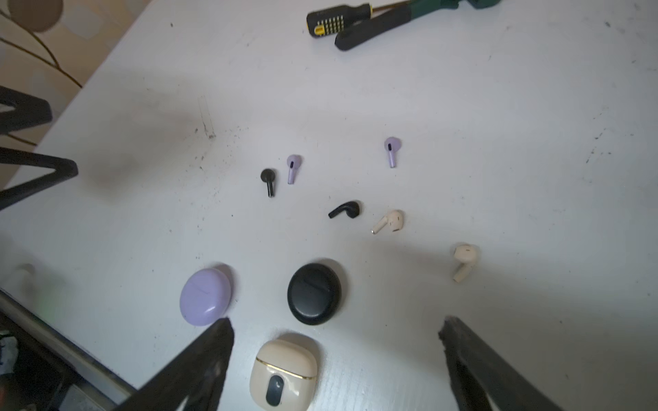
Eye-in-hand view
Question: How far is the cream charging case seen at 284,373 displaced vertically from the end effector's aim, in the end effector frame, in millimetres?
Answer: 107 mm down

Question: Is the cream charging case seen at 284,373 left or right of the gripper, and by how much, in millimetres?
Answer: 40 mm to the left

Question: From the jaws, how far left or right is the lilac charging case seen at 206,288, in millimetres?
Answer: 122 mm to the left

Question: Can you see if the black earbud seen at 350,207 is left of the fingertips?
Answer: no

